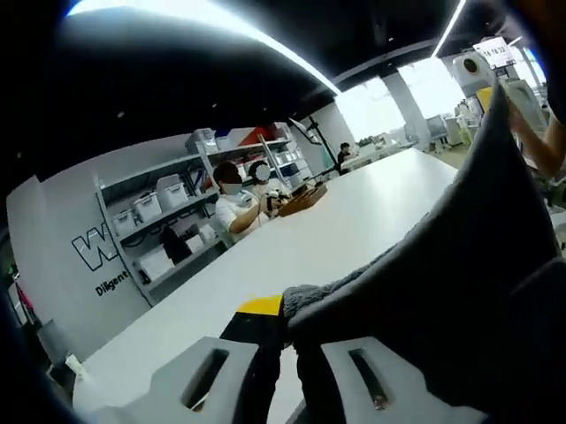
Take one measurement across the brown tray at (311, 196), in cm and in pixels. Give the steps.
Actual size ≈ 36.9 cm
Edge pixels: (279, 215), (325, 188)
Apparent size = √((325 - 279)² + (215 - 188)²) = 53 px
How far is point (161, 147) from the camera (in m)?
2.518
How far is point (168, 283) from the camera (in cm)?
197.6
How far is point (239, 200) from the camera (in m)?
1.579
